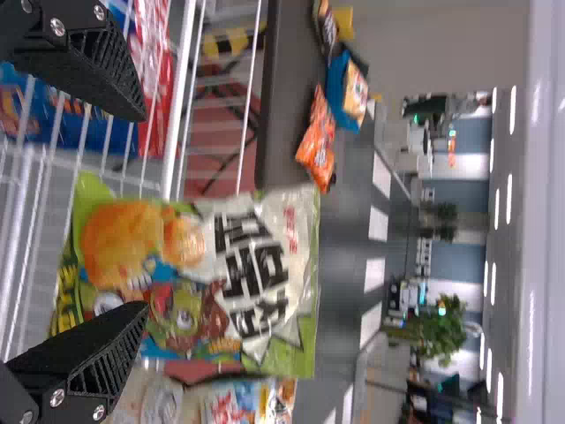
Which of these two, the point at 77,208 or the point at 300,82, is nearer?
the point at 77,208

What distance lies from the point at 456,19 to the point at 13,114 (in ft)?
5.076

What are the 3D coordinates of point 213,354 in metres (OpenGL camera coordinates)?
(-0.059, -0.116, -0.278)

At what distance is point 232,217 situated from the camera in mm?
299

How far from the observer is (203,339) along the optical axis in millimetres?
274

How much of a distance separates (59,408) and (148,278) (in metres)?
0.193

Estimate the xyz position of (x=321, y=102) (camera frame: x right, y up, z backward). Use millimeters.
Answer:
(125, 379, -1230)

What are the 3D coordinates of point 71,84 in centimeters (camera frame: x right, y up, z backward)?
(-7.6, 4.5, -12.2)

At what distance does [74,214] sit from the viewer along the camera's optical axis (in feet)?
0.931

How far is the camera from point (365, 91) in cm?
142.6

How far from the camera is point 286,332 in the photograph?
0.293 meters

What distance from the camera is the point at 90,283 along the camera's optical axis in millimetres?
272

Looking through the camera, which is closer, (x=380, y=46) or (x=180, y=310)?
(x=180, y=310)

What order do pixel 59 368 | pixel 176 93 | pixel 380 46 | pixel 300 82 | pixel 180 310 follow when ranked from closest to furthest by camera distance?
pixel 59 368 → pixel 180 310 → pixel 176 93 → pixel 300 82 → pixel 380 46

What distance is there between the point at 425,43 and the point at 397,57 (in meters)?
0.145

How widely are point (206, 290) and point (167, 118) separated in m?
0.224

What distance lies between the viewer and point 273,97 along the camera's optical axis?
0.986 metres

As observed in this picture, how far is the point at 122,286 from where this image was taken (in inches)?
10.69

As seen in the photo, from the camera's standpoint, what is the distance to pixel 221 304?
0.278 metres

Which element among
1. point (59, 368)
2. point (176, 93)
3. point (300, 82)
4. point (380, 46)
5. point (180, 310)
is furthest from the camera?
point (380, 46)

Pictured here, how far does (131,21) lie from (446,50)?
5.046 ft

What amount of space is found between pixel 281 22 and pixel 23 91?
0.828 metres
